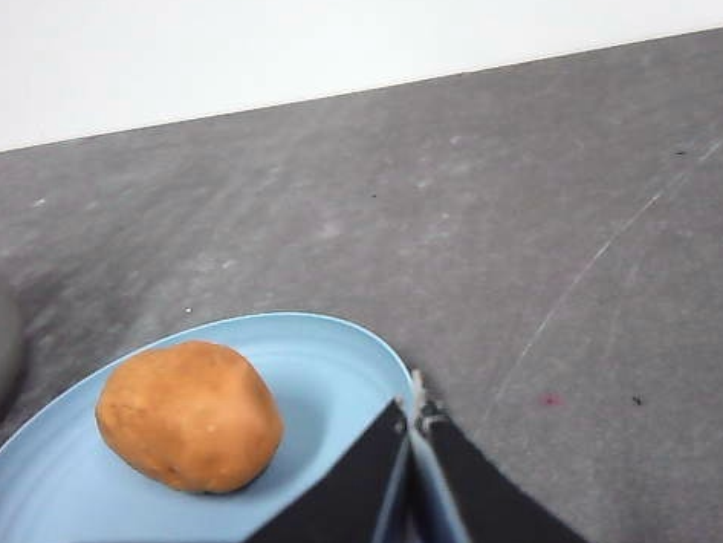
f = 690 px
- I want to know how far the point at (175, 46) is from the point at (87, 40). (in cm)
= 10.4
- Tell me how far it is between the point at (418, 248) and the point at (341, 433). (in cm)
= 16.9
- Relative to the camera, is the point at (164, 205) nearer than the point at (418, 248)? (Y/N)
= N
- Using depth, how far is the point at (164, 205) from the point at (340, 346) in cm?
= 33.6
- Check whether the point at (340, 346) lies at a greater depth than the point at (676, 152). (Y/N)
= N
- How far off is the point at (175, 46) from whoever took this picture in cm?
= 81.6
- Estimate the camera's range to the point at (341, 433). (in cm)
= 31.2
